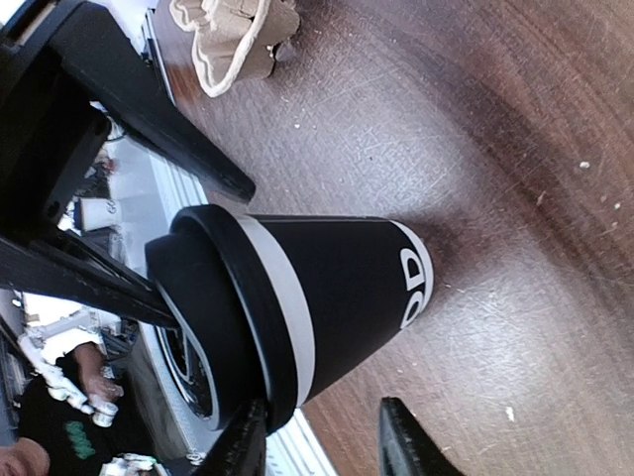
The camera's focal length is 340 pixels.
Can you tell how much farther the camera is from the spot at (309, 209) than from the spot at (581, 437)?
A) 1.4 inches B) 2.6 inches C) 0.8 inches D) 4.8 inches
D)
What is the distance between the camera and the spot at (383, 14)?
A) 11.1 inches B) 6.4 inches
B)
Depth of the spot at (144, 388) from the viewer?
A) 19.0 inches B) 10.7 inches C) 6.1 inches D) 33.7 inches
D)
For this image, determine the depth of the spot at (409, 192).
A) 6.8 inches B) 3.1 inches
A)
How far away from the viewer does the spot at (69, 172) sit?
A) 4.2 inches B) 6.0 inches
A)
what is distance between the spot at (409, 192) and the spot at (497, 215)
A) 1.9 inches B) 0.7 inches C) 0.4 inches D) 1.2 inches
A)
